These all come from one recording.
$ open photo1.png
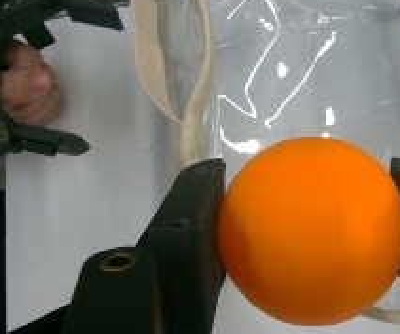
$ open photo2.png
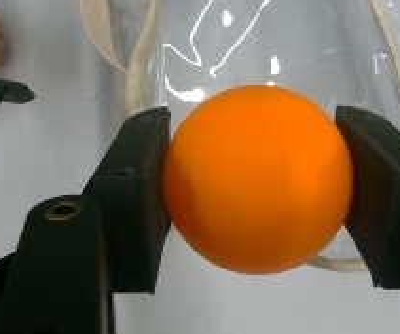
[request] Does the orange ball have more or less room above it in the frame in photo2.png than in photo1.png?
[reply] less
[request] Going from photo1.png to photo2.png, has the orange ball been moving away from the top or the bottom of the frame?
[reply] the bottom
